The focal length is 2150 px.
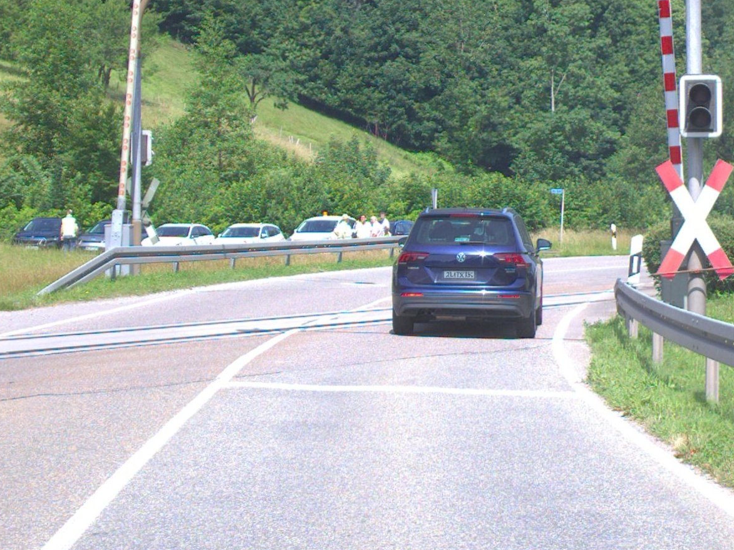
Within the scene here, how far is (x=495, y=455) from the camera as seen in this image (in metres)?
14.0

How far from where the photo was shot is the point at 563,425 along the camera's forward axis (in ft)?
52.9

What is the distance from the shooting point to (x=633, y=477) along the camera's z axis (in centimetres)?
1289

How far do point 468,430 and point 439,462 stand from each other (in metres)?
2.15

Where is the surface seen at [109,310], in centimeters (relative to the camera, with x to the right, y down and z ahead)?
(-377, 52, 3157)

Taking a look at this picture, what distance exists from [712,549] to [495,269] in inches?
622

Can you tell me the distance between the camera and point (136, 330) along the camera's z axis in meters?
27.2

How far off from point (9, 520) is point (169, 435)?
161 inches

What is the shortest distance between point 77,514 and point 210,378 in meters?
8.77

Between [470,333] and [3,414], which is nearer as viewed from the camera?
[3,414]

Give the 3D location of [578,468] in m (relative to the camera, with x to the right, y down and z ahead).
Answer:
(1.32, 1.20, 13.35)

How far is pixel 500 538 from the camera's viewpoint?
34.2 feet

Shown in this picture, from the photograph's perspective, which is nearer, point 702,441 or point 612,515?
point 612,515

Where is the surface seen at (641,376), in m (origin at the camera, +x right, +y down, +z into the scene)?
(2.54, 0.93, 19.79)

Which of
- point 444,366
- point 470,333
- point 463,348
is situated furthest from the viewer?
point 470,333

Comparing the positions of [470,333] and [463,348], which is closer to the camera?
[463,348]

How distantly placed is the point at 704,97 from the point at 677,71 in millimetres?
1316

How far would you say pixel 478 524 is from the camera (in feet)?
35.6

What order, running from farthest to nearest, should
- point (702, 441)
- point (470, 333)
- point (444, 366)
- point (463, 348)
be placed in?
1. point (470, 333)
2. point (463, 348)
3. point (444, 366)
4. point (702, 441)

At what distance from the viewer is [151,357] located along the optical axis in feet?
73.3

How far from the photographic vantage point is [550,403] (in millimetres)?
18313

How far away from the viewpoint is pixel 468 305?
25.8 meters

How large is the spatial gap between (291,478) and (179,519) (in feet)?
6.14
